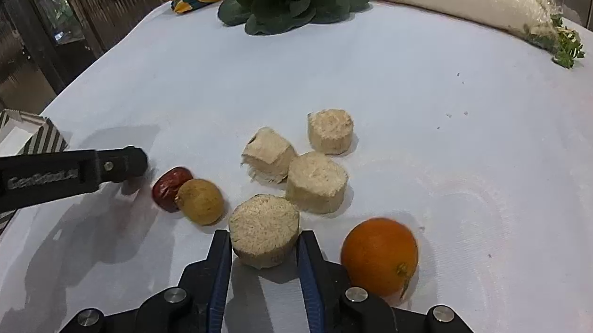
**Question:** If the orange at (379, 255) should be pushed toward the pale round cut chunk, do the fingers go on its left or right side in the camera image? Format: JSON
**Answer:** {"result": "right"}

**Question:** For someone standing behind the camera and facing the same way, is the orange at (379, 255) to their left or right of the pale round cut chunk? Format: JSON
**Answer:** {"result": "right"}

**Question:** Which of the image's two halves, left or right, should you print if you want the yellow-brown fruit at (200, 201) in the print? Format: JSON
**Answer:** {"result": "left"}

